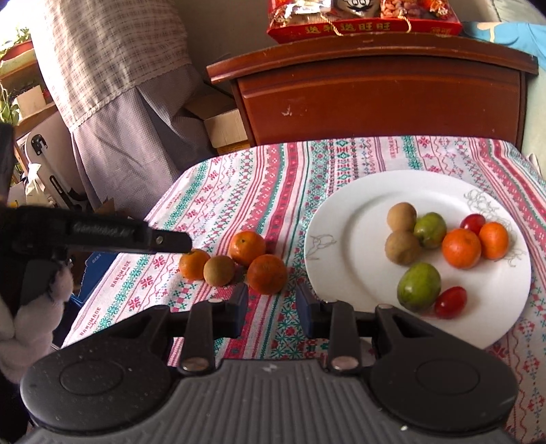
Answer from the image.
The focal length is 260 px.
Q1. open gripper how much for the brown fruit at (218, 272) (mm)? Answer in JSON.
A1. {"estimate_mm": 27}

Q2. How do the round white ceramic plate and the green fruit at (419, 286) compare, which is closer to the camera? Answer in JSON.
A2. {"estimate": "green fruit"}

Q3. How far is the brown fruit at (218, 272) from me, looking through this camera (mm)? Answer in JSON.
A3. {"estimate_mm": 208}

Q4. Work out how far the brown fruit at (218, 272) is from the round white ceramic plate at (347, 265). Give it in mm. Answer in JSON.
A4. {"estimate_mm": 105}

